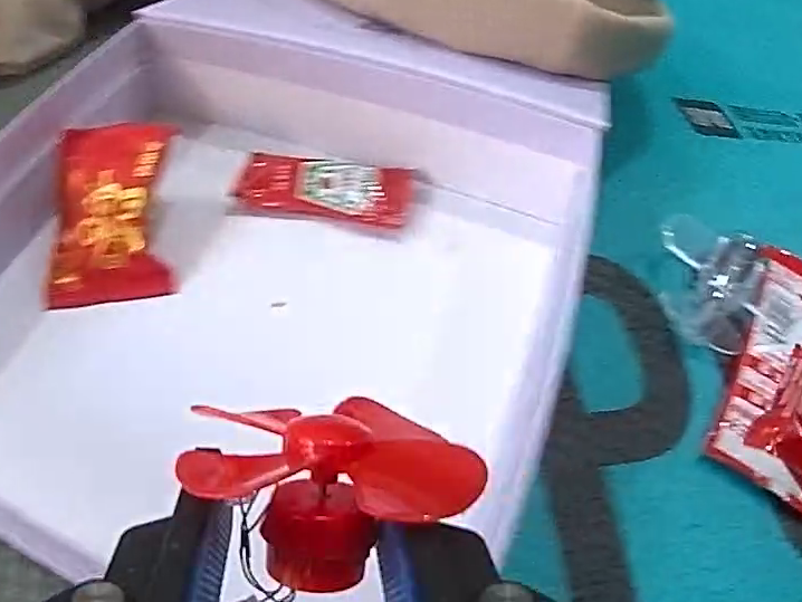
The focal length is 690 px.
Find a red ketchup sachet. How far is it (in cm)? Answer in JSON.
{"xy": [326, 187], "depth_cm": 30.0}
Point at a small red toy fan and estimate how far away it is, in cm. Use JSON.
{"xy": [326, 471], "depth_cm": 10.7}
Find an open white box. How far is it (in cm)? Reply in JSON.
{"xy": [438, 371], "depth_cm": 24.9}
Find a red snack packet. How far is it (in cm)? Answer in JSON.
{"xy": [111, 220], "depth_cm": 26.3}
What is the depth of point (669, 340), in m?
0.263
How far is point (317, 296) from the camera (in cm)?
27.1
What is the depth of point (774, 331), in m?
0.253
